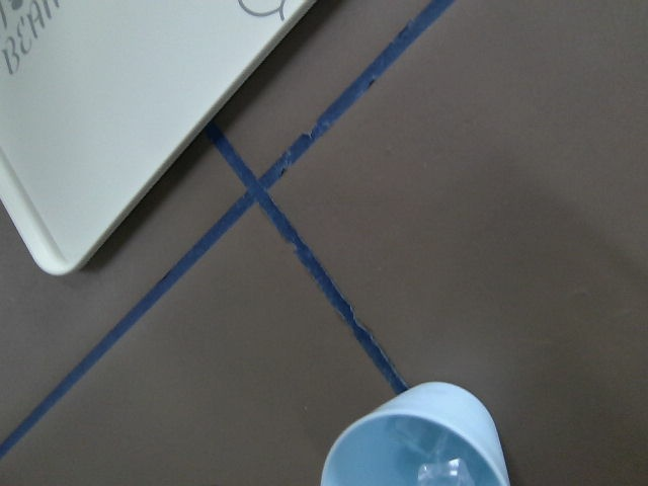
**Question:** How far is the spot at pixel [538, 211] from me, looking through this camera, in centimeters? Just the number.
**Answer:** 24.0

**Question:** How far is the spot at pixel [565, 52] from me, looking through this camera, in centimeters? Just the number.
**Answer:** 23.6

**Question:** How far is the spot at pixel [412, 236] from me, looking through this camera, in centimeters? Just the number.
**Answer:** 26.5

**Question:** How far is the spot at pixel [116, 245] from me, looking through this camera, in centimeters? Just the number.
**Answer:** 34.9

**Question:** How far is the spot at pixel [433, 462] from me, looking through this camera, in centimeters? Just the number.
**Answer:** 24.9

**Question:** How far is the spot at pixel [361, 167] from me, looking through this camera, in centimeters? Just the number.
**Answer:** 27.7

